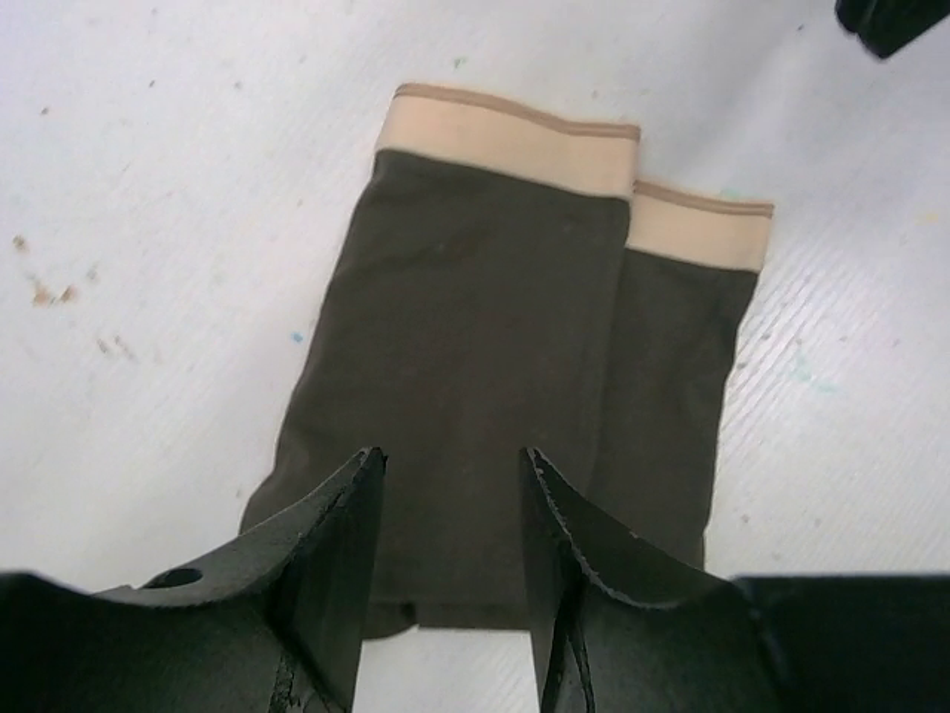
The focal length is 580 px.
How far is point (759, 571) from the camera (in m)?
0.26
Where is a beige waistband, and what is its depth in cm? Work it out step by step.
Location: (477, 129)
Edges: (388, 113), (635, 165)
Size in pixels = √((635 − 388)² + (165 − 113)²) = 252 px
Actual size ≈ 12.4 cm
Depth = focal length × actual size / size in pixels = 580 × 12.4 / 252 = 28.5 cm
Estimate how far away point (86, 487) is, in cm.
27.2
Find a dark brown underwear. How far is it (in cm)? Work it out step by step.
Location: (463, 334)
Edges: (320, 316), (598, 416)
Size in pixels = √((598 − 320)² + (416 − 316)²) = 295 px
Actual size ≈ 13.8 cm
Depth = focal length × actual size / size in pixels = 580 × 13.8 / 295 = 27.1 cm
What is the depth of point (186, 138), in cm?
29.1
